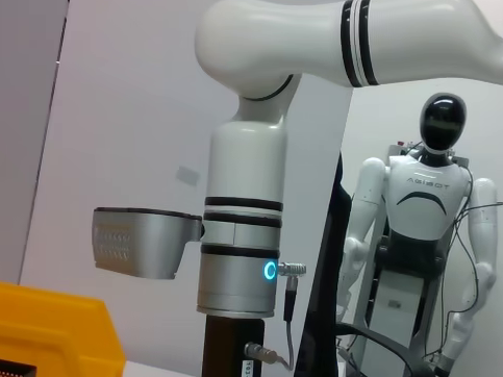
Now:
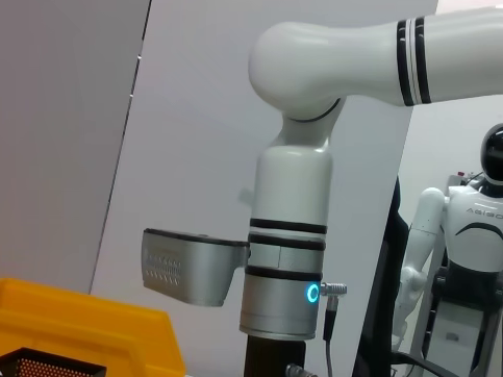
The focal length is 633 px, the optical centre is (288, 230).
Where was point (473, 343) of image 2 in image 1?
[414, 309]
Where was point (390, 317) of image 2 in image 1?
[334, 289]
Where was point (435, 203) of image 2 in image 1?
[377, 173]
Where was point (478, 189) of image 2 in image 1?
[418, 158]
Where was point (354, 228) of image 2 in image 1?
[298, 204]
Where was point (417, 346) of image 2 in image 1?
[360, 314]
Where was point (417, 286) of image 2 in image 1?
[360, 256]
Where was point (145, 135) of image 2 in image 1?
[73, 110]
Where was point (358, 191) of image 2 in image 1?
[301, 166]
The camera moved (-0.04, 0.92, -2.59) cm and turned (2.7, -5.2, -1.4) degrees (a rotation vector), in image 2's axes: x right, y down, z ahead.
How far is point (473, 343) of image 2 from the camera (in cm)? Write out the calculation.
Same point in image 1: (414, 309)
Lens distortion: small
Without the rotation = (414, 309) rotated by (-2.7, 5.2, 1.4) degrees = (474, 346)
Parallax in y = 346 - 343 = 3 px, too small to triangulate
Depth by eye ≈ 248.1 cm
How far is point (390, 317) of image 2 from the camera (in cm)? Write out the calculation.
Same point in image 1: (334, 289)
Lens distortion: small
Without the rotation = (334, 289) rotated by (-2.7, 5.2, 1.4) degrees = (391, 322)
Parallax in y = 322 - 317 = 5 px, too small to triangulate
Depth by eye ≈ 159.0 cm
